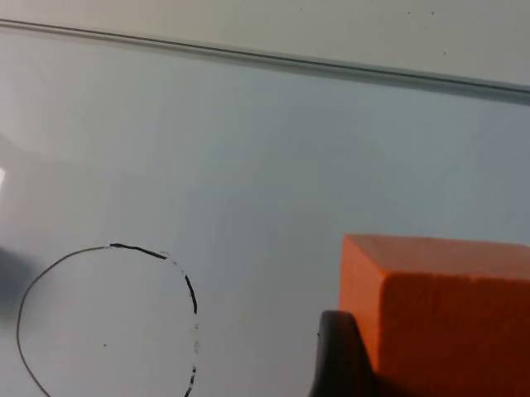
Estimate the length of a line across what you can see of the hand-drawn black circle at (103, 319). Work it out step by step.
Real span ≈ 13.7 cm
Opposite edges: (17, 319), (197, 319)
Span in pixels = 197 − 17 = 180 px
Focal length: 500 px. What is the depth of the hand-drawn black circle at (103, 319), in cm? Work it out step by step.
Depth = focal length × real span ÷ span in pixels = 500 × 13.7 ÷ 180 = 38.1 cm
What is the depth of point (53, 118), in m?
0.432
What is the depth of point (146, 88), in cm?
43.2
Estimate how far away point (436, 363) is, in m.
0.092
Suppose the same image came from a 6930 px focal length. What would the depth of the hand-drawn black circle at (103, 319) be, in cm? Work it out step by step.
Depth = focal length × real span ÷ span in pixels = 6930 × 13.7 ÷ 180 = 527.5 cm
